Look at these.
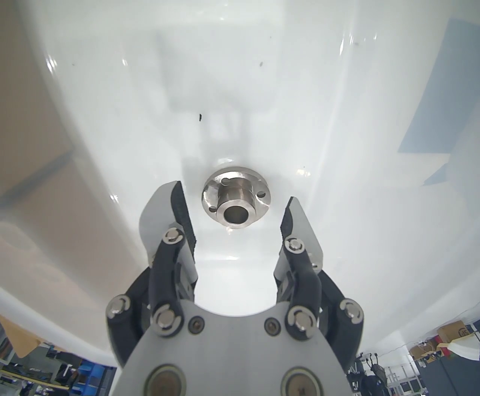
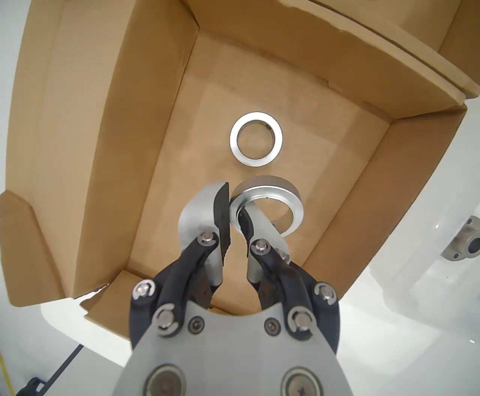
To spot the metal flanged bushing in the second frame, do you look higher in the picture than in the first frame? yes
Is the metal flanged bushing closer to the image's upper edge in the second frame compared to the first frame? yes
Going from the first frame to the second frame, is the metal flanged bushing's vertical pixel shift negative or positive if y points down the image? negative
